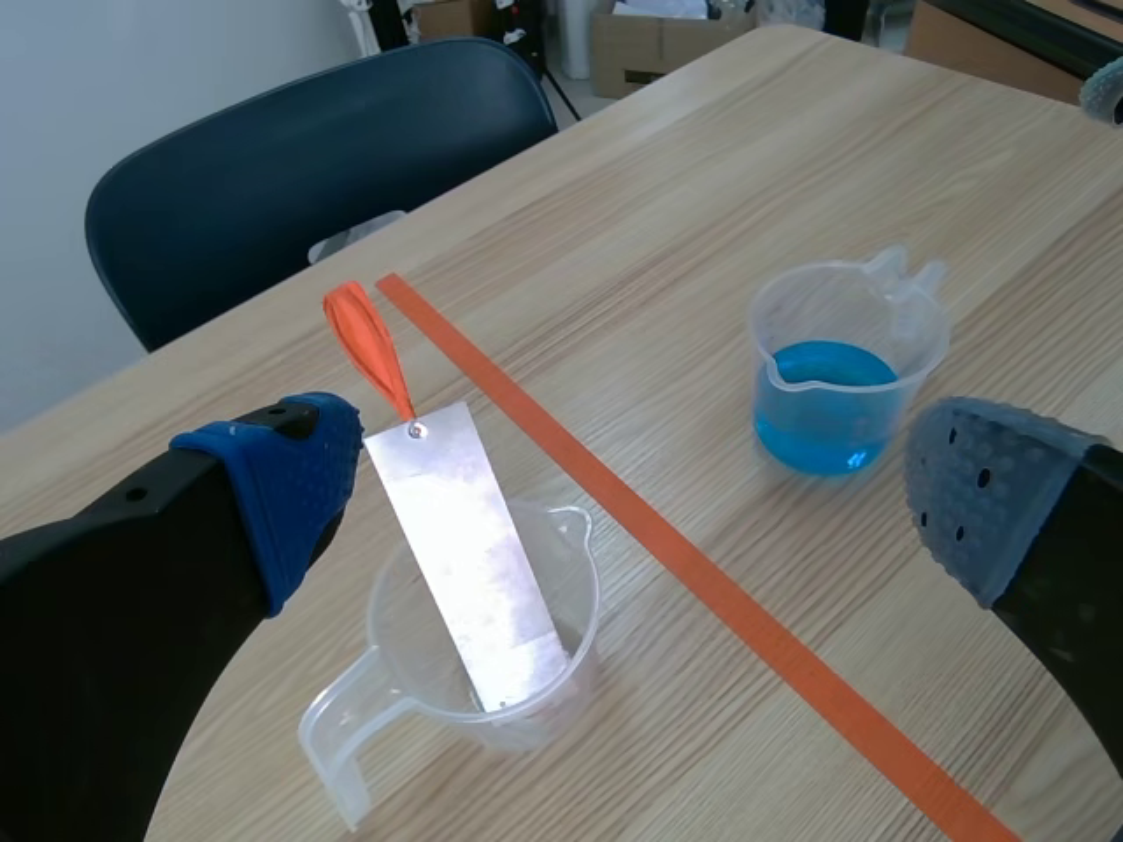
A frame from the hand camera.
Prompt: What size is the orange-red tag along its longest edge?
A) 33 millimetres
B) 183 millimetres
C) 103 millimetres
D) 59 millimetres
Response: D) 59 millimetres

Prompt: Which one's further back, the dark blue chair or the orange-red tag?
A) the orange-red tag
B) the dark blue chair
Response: B) the dark blue chair

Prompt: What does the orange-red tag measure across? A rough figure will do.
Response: 16 millimetres

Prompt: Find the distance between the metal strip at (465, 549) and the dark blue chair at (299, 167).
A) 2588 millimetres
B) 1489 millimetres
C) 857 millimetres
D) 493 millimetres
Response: D) 493 millimetres

